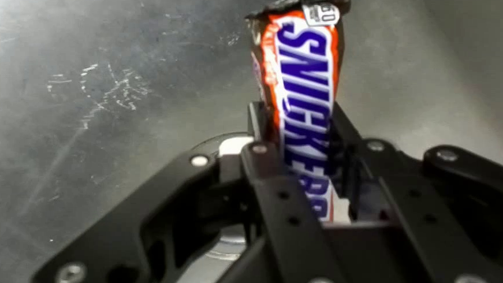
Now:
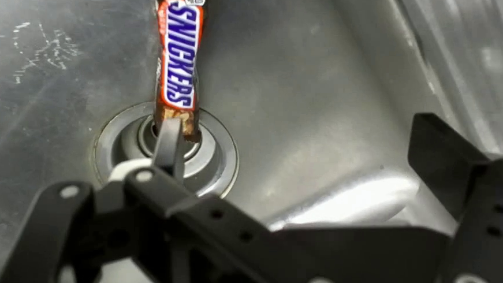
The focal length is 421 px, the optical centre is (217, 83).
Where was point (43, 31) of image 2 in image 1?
[111, 72]
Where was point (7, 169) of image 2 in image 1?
[75, 221]
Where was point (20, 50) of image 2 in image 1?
[88, 94]
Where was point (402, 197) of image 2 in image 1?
hidden
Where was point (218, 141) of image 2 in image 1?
hidden
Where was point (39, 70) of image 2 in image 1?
[108, 113]
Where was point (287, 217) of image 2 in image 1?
hidden
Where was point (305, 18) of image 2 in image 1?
[388, 34]
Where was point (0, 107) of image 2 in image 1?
[68, 156]
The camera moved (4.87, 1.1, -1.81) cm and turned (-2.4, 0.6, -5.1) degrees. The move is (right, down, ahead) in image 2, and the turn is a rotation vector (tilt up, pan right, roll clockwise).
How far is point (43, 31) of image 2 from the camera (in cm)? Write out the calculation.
Same point in image 1: (111, 72)
Lens distortion: small
Corrected for the turn = (111, 72) rotated by (2.4, -0.6, 5.1) degrees = (108, 45)
Disparity in x = 108 - 43 = 65 px
Pixels from centre = 108 - 217 = -109 px
Depth = (focal length * move right - pixels from centre * move ahead) / disparity = (421 * 4.87 - (-109) * (-1.81)) / 65 = (2050.27 - 197.29) / 65 = 1852.98 / 65 = 28.5 cm
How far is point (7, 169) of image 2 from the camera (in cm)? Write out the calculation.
Same point in image 1: (75, 221)
Lens distortion: small
Corrected for the turn = (75, 221) rotated by (2.4, -0.6, 5.1) degrees = (61, 189)
Disparity in x = 61 - 7 = 54 px
Pixels from centre = 61 - 217 = -156 px
Depth = (focal length * move right - pixels from centre * move ahead) / disparity = (421 * 4.87 - (-156) * (-1.81)) / 54 = (2050.27 - 282.36) / 54 = 1767.91 / 54 = 32.7 cm
